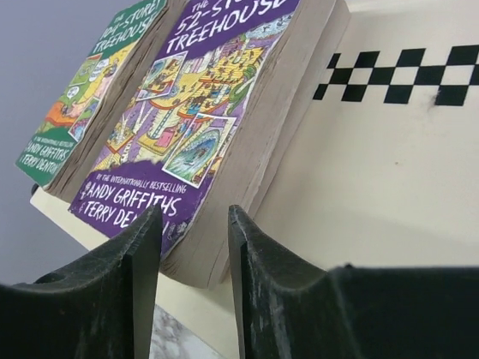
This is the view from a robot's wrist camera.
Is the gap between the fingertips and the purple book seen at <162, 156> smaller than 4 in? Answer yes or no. yes
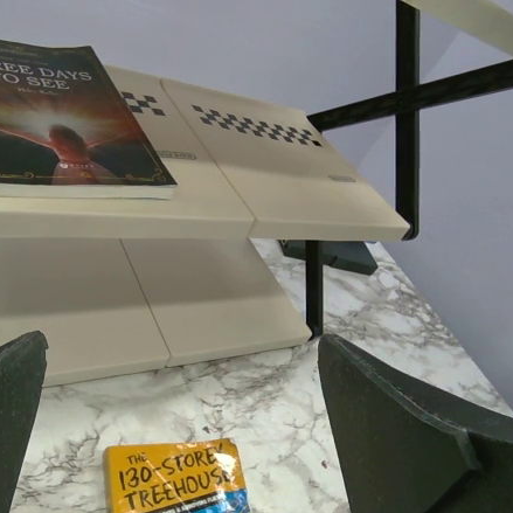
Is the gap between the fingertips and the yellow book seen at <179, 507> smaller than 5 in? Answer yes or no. no
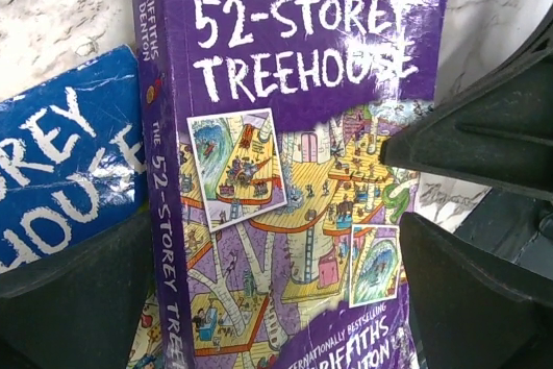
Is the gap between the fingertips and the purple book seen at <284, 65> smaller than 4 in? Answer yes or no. yes
